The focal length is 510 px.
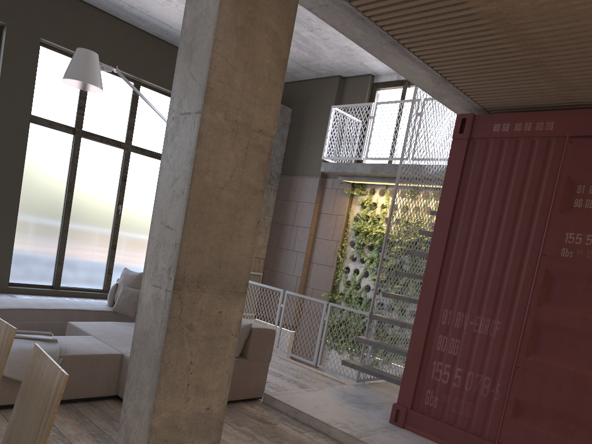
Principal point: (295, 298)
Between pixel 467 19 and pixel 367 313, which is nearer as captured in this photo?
pixel 467 19

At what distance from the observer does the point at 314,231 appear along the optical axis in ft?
33.5

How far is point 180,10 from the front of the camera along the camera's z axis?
8280 mm

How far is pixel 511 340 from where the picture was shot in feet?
14.4

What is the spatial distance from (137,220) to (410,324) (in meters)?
6.58

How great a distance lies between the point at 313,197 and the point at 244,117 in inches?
291

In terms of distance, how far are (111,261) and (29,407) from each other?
898 cm

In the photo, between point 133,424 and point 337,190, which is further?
point 337,190

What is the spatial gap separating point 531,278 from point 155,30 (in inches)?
328

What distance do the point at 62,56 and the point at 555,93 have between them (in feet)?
26.6

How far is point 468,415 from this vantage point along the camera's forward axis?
463 centimetres

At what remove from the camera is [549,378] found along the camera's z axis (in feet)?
13.6

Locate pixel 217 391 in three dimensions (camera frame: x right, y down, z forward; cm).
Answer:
(-48, 57, 310)

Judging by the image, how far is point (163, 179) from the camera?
2.87m

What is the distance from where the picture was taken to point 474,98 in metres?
4.51

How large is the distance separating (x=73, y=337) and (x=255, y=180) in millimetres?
2837

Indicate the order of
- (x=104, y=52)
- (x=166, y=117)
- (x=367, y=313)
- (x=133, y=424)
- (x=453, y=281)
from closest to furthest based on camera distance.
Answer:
(x=133, y=424), (x=453, y=281), (x=367, y=313), (x=104, y=52), (x=166, y=117)

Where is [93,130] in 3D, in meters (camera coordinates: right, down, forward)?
(-3.74, -3.10, 9.37)

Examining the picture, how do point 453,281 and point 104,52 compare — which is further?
point 104,52

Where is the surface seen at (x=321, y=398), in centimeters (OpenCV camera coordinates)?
(28, 110, 555)

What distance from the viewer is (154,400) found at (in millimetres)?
2796

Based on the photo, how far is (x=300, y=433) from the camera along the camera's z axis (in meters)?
4.69

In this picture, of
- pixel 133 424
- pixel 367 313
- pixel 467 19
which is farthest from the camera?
pixel 367 313
